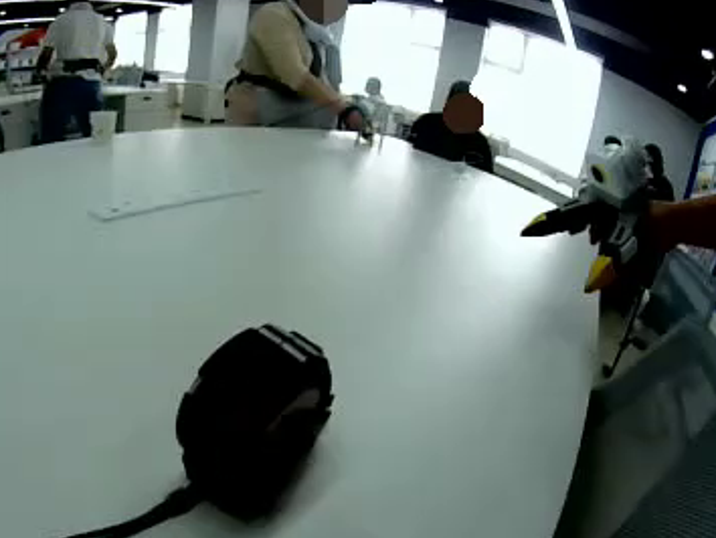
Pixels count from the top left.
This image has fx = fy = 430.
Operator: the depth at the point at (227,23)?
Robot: It's roughly 5053 mm from the lens.
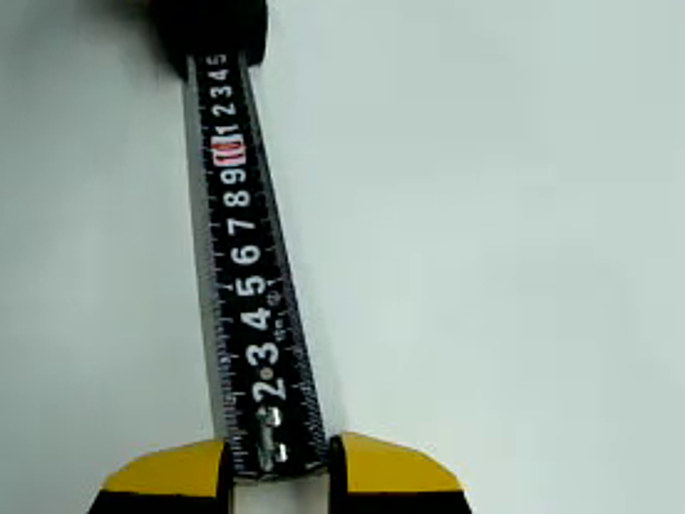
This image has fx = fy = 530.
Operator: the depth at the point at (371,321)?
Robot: It's roughly 151 mm from the lens.
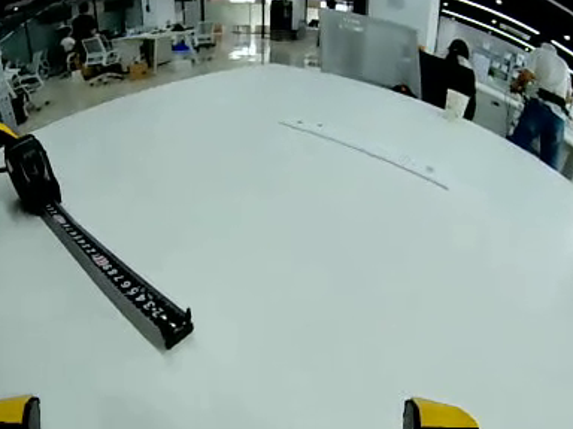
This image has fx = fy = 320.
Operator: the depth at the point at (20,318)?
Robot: It's roughly 169 mm from the lens.
